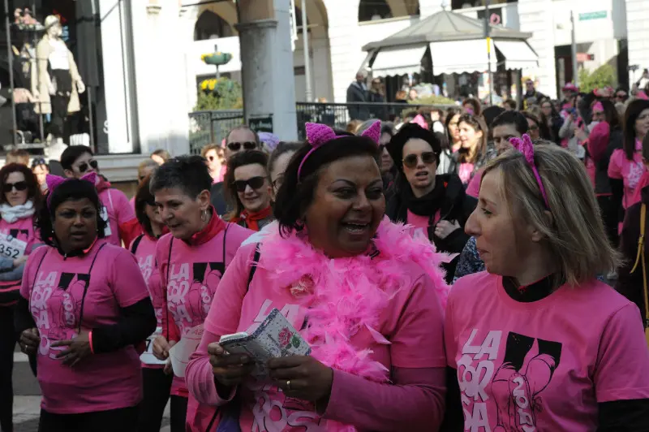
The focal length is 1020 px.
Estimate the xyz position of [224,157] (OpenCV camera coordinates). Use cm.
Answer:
(-99, -57, 1002)

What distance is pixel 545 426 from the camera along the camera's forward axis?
2.70m

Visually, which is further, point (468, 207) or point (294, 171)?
point (468, 207)

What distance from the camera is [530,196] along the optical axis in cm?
287

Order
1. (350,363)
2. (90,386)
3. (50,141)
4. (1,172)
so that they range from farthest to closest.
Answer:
(50,141), (1,172), (90,386), (350,363)

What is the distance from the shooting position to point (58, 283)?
512 cm

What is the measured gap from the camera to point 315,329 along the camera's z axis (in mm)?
3066

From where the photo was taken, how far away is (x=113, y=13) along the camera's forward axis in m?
14.4

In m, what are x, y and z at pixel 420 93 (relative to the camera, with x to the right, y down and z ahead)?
(2.49, -3.16, 26.36)

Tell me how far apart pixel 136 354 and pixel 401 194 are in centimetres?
181

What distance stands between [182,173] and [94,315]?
0.84 meters

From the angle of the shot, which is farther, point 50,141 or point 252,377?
point 50,141

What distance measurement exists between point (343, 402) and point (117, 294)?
2.50 metres

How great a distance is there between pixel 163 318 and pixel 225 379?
235 cm

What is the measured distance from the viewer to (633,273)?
17.2 feet

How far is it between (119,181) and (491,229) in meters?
11.8

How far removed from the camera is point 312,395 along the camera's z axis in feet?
9.37

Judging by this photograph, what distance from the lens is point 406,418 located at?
2.93m

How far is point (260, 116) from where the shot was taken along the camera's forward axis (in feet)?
43.8

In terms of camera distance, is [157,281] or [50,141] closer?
[157,281]

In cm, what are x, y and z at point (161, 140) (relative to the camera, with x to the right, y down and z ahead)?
(-236, -109, 1477)

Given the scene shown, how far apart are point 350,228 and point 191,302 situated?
211 centimetres

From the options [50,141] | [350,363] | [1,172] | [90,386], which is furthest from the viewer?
[50,141]
